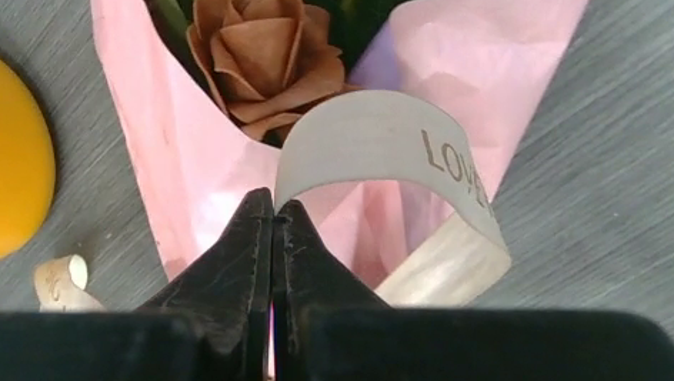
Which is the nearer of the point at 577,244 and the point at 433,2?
the point at 433,2

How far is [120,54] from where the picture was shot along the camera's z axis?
0.613ft

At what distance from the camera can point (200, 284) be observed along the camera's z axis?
0.089 meters

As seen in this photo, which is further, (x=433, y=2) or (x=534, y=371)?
(x=433, y=2)

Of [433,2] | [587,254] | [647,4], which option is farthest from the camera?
[587,254]

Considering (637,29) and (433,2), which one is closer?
(433,2)

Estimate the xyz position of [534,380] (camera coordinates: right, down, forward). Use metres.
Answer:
(0.010, 0.010, 0.034)

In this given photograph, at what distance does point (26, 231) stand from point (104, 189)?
0.045 meters

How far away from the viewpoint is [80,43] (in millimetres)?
285

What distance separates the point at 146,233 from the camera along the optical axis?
0.311 meters

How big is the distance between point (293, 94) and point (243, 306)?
0.319ft

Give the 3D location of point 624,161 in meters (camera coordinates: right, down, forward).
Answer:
(0.106, -0.011, 0.236)

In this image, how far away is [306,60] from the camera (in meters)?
0.173

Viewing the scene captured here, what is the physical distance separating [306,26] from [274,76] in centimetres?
1.7

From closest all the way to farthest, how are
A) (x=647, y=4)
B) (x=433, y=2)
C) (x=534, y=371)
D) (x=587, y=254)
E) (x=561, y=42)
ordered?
1. (x=534, y=371)
2. (x=433, y=2)
3. (x=561, y=42)
4. (x=647, y=4)
5. (x=587, y=254)

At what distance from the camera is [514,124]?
0.207 meters

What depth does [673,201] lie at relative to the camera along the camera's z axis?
23.6 cm

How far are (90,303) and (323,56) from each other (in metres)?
0.221

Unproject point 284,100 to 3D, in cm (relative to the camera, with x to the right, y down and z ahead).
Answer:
(-1.5, -2.5, 16.9)

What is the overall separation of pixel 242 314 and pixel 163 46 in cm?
11.0

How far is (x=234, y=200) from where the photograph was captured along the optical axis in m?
0.183

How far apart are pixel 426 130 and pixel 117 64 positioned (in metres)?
0.105

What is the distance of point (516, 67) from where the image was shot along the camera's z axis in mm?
197
